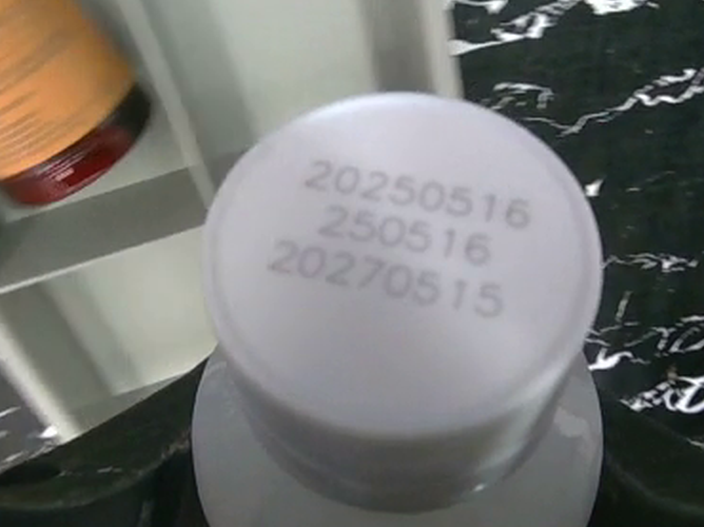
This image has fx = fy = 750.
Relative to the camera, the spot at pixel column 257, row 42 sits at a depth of 21.4 centimetres.
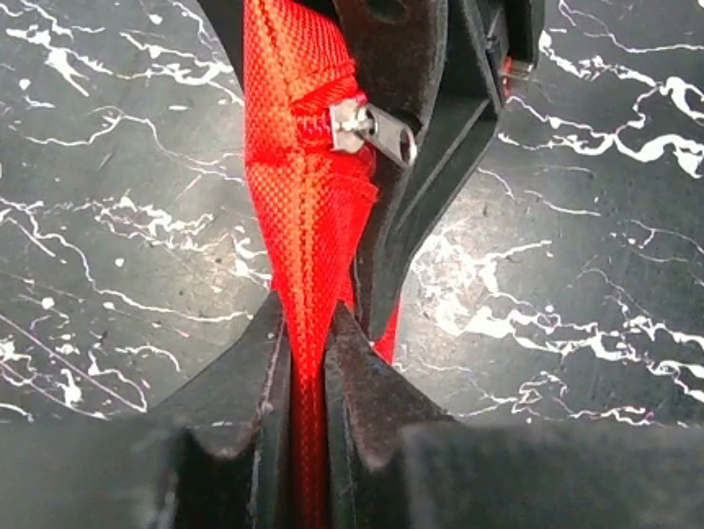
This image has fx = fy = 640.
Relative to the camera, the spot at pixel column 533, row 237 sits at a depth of 42.2 centimetres.
